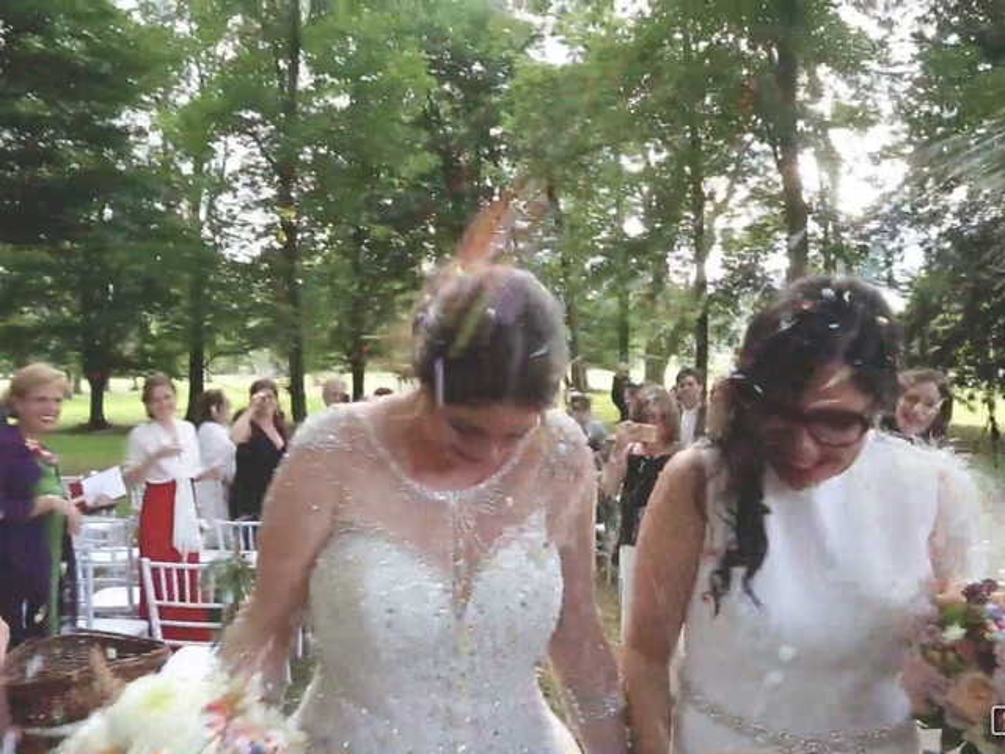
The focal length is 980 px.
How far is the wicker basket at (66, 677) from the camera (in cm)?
213.1
